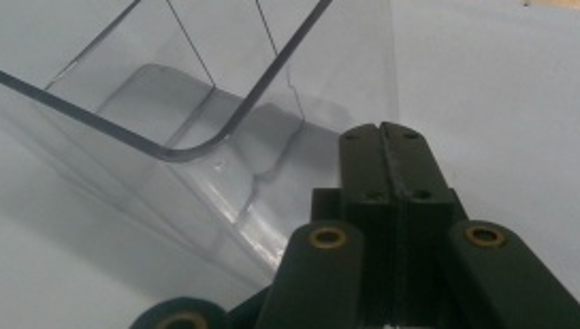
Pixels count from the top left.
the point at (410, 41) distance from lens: 7.1 in
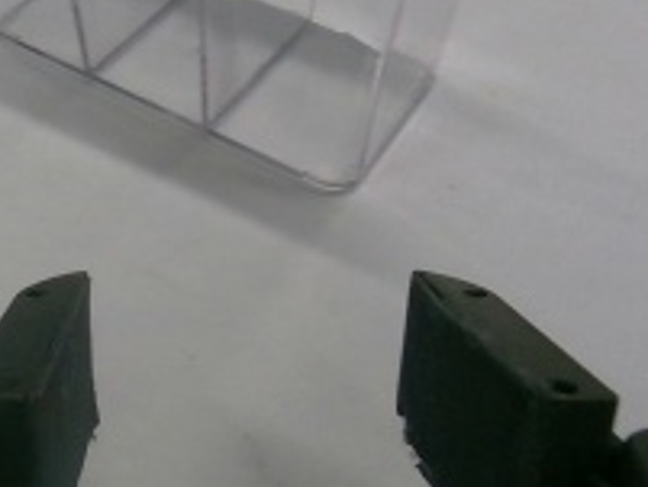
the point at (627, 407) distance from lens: 6.3 in
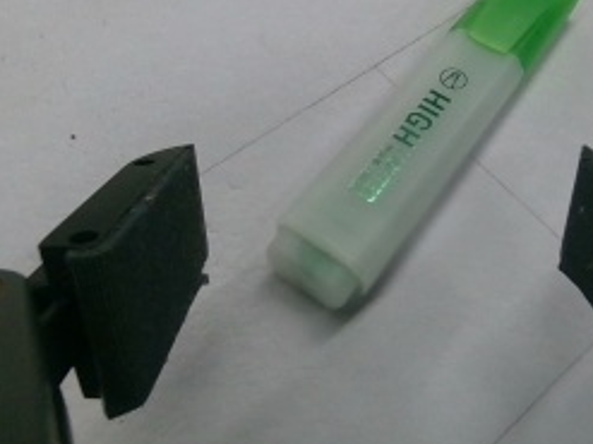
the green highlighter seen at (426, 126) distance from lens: 4.8 in
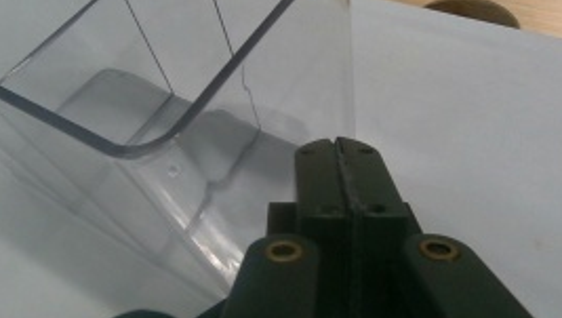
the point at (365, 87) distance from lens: 6.9 in
